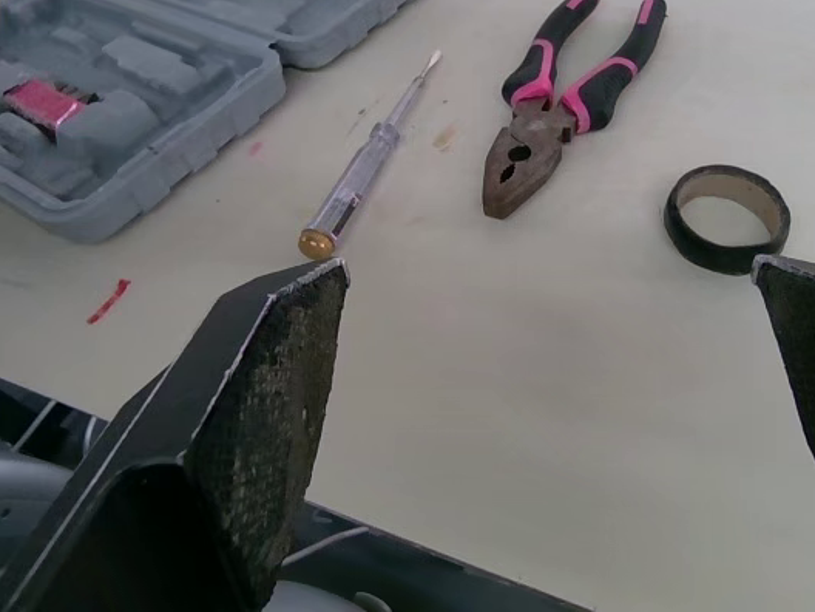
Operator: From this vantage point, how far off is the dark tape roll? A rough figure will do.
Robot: 22cm
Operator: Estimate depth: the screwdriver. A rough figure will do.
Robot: 22cm
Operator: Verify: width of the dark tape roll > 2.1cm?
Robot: yes
